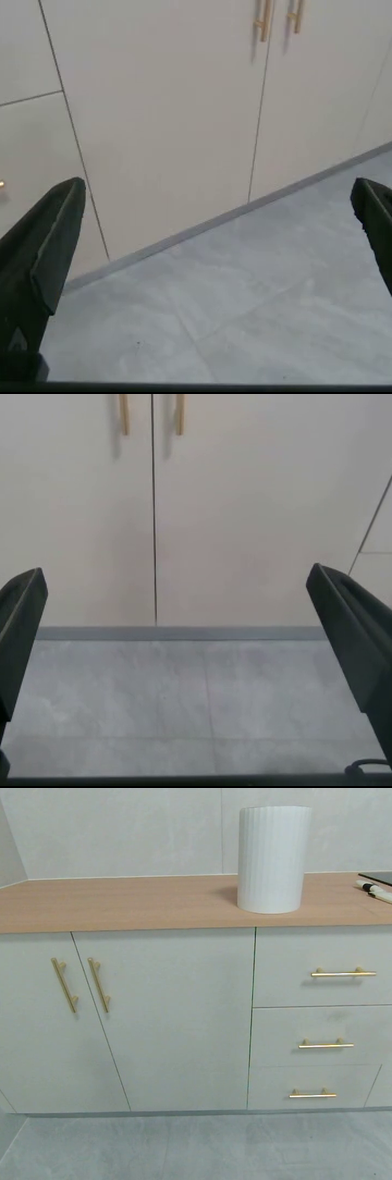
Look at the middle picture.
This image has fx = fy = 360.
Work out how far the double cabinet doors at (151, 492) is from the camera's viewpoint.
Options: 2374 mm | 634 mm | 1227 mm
634 mm
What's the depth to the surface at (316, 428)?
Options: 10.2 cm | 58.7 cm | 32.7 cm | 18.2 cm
58.7 cm
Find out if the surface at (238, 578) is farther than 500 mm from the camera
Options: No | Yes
Yes
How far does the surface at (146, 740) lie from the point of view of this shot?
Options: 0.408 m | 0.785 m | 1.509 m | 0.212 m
0.785 m
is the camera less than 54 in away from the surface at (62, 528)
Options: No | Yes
Yes
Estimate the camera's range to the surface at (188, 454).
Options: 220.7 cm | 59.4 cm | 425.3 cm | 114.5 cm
59.4 cm
